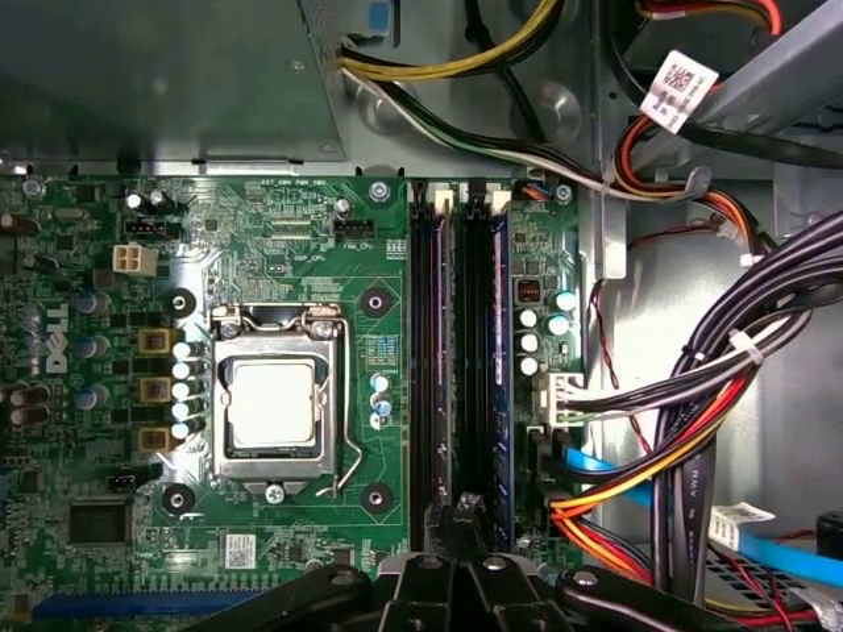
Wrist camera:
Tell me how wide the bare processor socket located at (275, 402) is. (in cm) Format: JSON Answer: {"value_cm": 4.8}
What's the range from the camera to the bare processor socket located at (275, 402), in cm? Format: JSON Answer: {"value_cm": 19.6}
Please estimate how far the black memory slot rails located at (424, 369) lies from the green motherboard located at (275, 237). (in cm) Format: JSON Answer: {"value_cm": 7.7}
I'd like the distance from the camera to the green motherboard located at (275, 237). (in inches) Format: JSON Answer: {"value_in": 8.0}
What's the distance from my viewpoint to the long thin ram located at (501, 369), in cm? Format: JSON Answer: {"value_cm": 18.8}
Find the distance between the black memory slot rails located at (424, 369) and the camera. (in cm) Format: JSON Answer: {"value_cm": 20.1}
